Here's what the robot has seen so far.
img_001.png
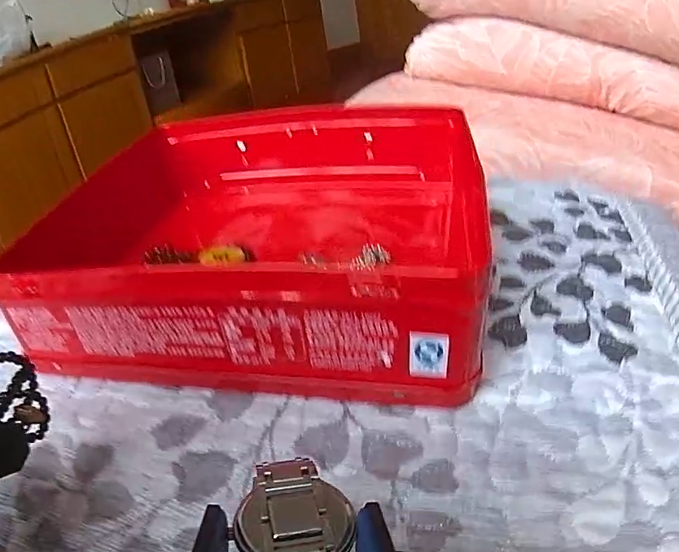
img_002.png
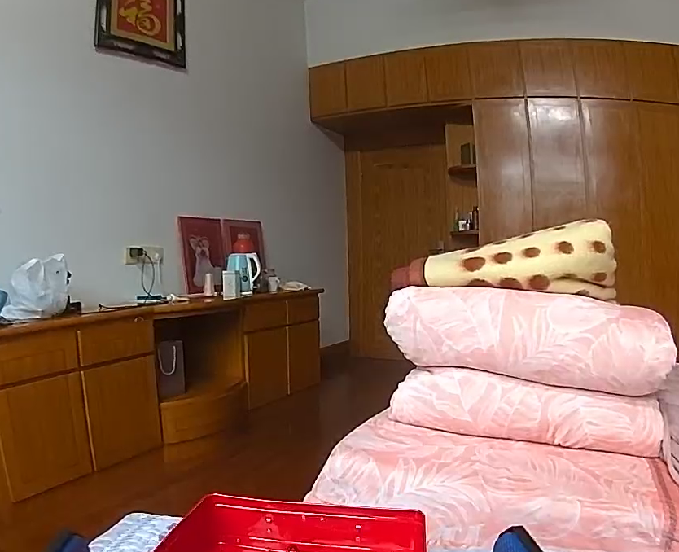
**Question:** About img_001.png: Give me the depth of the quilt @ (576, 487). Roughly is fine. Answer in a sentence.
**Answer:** The distance from the camera to the quilt @ (576, 487) is 0.17 metres.

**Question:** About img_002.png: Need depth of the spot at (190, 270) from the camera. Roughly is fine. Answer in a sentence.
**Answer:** The spot at (190, 270) has a depth from the camera of 2.84 metres.

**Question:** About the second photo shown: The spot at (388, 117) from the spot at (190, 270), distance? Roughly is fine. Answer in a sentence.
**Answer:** From the spot at (388, 117) to the spot at (190, 270) it is 2.14 metres.

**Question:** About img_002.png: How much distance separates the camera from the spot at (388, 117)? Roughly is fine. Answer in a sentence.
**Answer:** From the look of it, the spot at (388, 117) is 3.99 metres from the camera.

